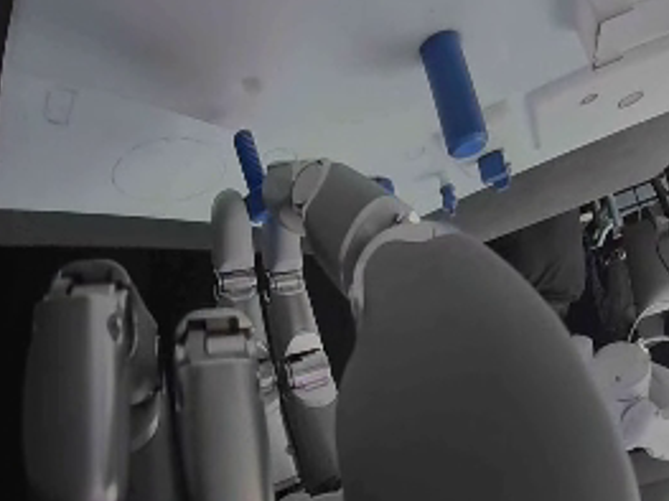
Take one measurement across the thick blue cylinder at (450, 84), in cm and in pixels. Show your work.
Real span: about 4.0 cm
Edge pixels: (435, 33), (472, 155)
Apparent span = sqrt((472 - 435)^2 + (155 - 33)^2) = 127 px
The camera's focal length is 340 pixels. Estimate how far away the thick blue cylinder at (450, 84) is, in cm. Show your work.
Depth = focal length * real span / apparent span = 340 * 4.0 / 127 = 10.7 cm
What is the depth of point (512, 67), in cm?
15.8
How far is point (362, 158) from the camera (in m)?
0.205
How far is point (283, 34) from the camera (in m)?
0.092
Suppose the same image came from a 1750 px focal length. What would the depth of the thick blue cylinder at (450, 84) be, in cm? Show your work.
Depth = focal length * real span / apparent span = 1750 * 4.0 / 127 = 55.1 cm
